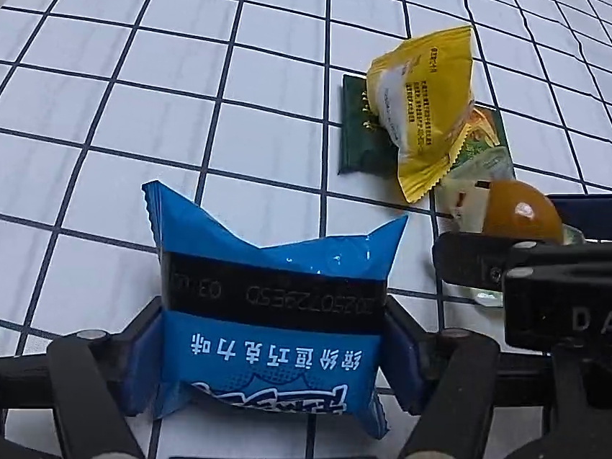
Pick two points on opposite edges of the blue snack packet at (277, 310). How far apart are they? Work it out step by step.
Real size ≈ 5.4 cm
Edge pixels: (162, 299), (383, 320)
Size in the image = √((383 − 162)² + (320 − 299)²) = 222 px
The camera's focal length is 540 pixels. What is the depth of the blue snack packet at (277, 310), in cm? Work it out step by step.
Distance from the camera = focal length × real size ÷ size in the image = 540 × 5.4 ÷ 222 = 13.1 cm
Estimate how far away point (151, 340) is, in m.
0.115
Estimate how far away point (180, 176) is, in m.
0.202
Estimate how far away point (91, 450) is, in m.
0.061
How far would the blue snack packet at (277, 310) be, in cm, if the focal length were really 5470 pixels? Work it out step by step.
Distance from the camera = focal length × real size ÷ size in the image = 5470 × 5.4 ÷ 222 = 133.1 cm
